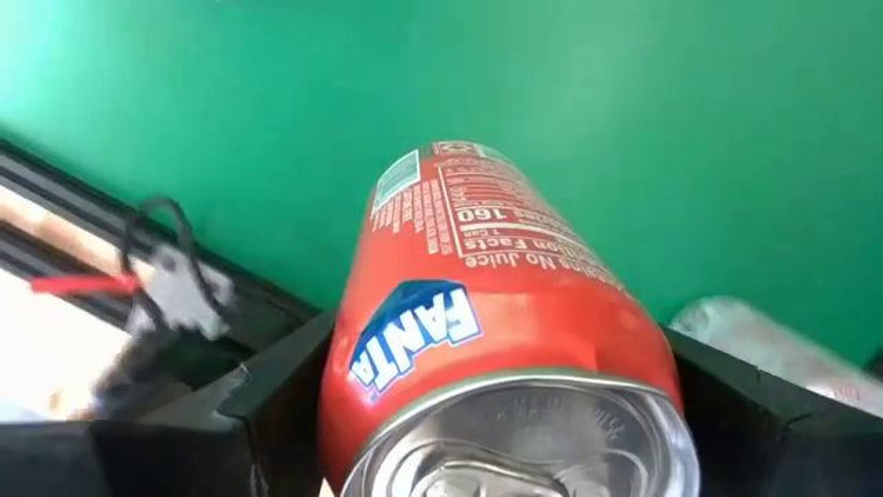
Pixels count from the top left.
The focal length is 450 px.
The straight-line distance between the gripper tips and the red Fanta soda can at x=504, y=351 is five centimetres.
